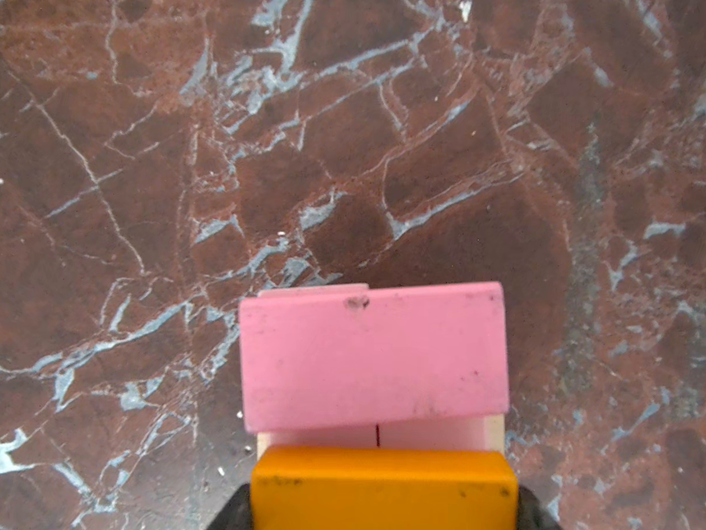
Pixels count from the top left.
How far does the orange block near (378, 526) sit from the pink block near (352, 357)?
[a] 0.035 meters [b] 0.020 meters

a

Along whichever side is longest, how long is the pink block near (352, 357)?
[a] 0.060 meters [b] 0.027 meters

a

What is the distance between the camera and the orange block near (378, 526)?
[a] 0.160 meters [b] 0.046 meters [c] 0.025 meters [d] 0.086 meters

d

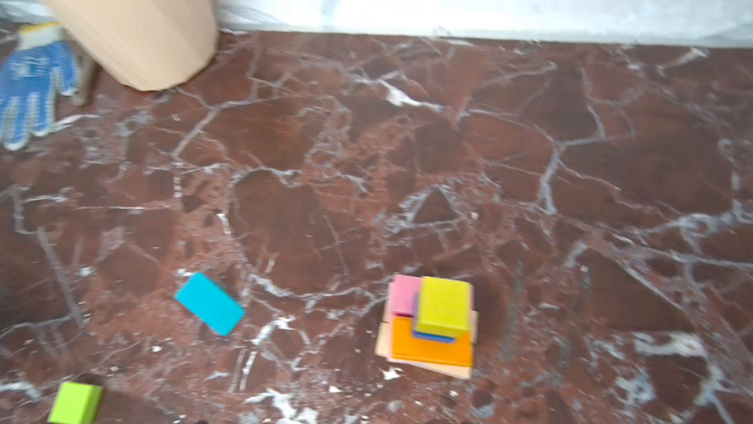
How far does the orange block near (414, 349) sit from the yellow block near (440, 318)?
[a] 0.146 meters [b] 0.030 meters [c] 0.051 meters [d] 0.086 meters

c

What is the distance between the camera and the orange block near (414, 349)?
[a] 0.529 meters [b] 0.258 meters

b

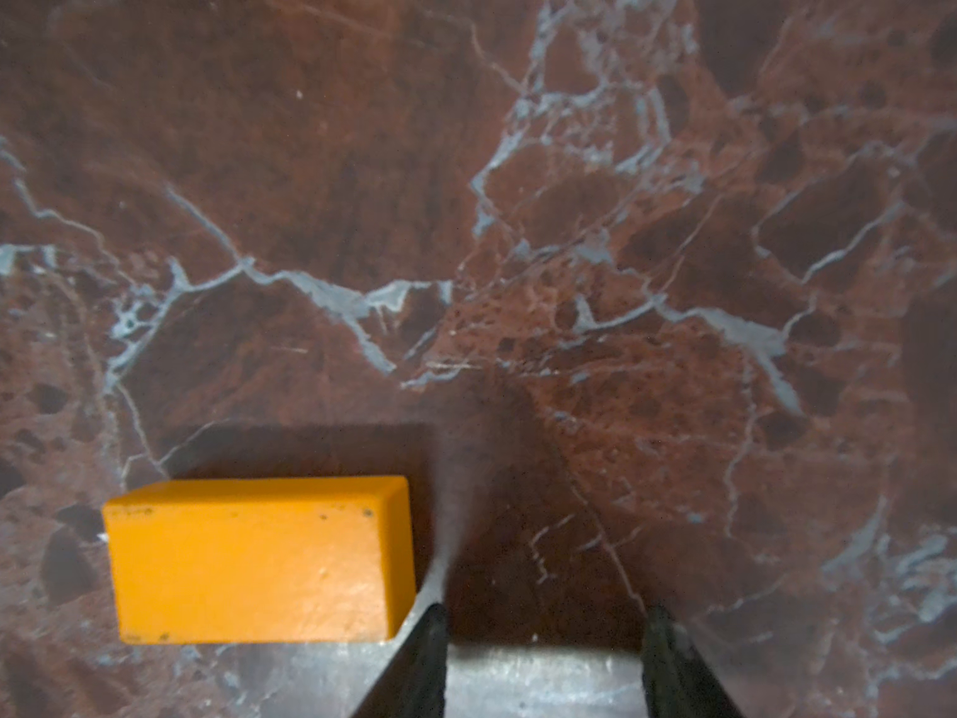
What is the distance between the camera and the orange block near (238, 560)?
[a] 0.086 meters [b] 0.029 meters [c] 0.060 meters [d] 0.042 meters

a

